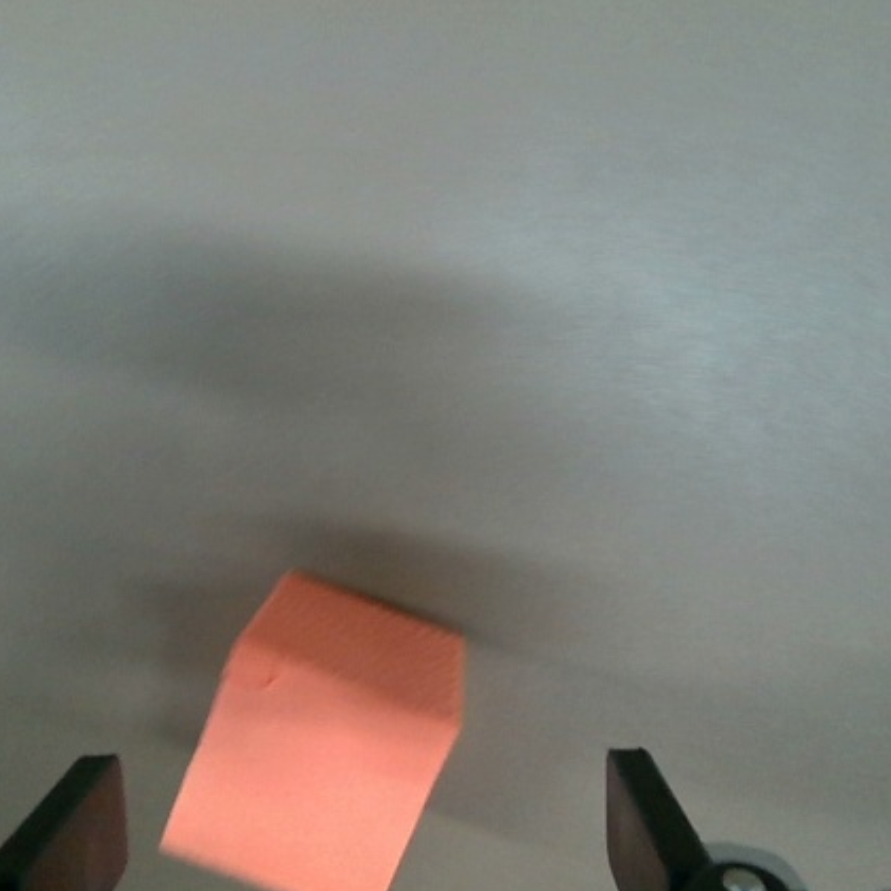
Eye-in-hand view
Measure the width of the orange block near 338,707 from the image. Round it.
The estimated width of the orange block near 338,707 is 6 centimetres.
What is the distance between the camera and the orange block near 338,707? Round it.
The camera is separated from the orange block near 338,707 by 20 centimetres.
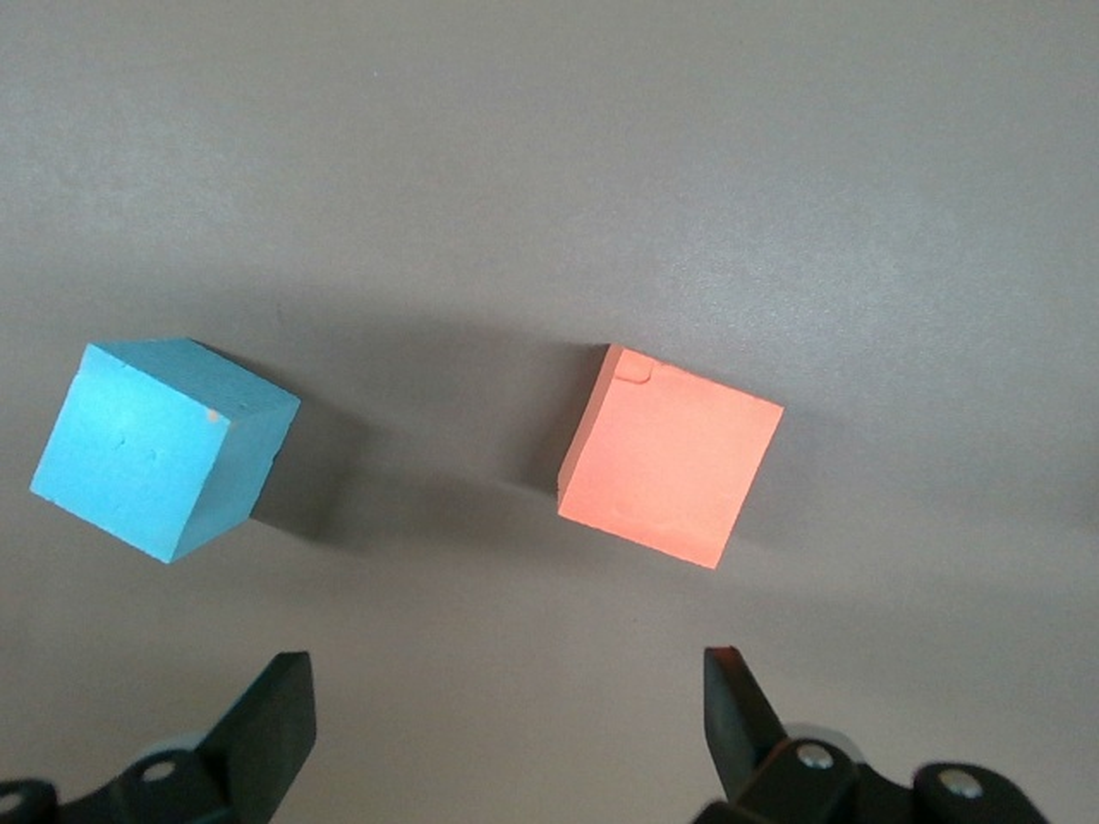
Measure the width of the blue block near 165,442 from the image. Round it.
The estimated width of the blue block near 165,442 is 8 centimetres.
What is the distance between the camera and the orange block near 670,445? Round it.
The camera is separated from the orange block near 670,445 by 23 centimetres.
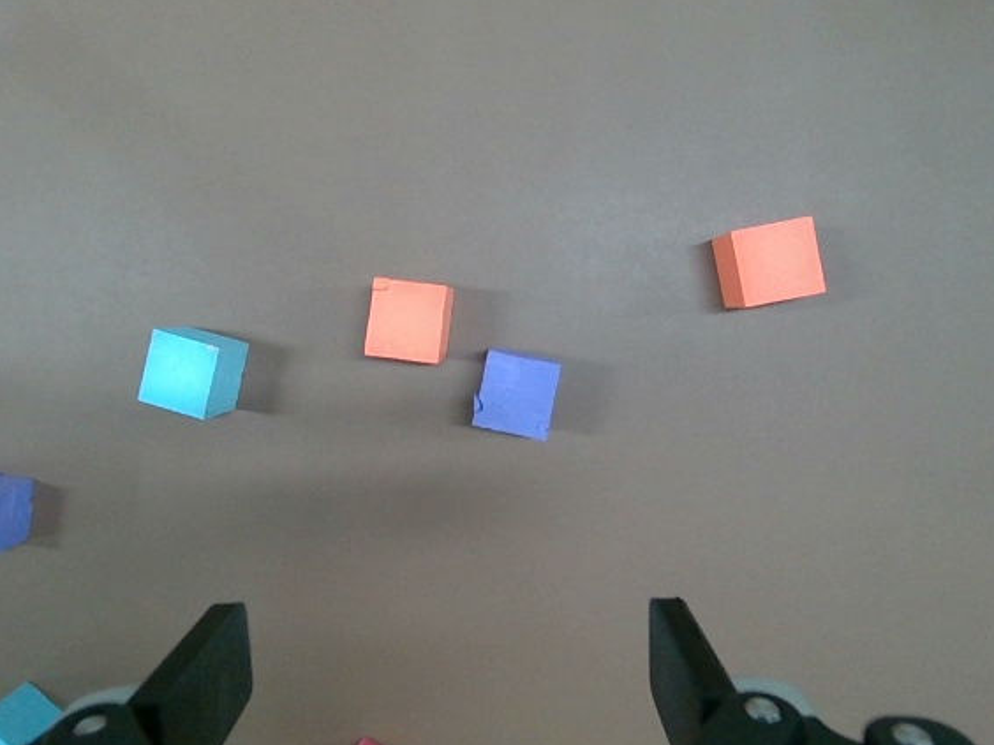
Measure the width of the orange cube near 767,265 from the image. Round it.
The estimated width of the orange cube near 767,265 is 8 centimetres.
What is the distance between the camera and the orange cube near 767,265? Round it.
The camera is separated from the orange cube near 767,265 by 51 centimetres.
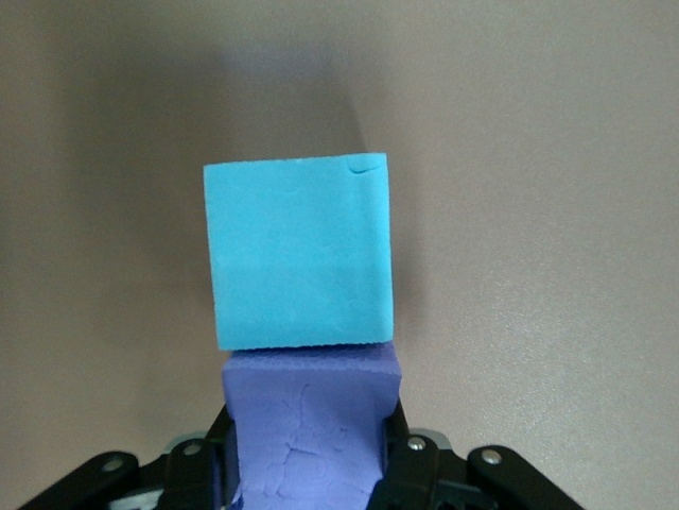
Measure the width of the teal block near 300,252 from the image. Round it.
The estimated width of the teal block near 300,252 is 6 centimetres.
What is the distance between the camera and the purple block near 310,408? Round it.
The camera is separated from the purple block near 310,408 by 13 centimetres.
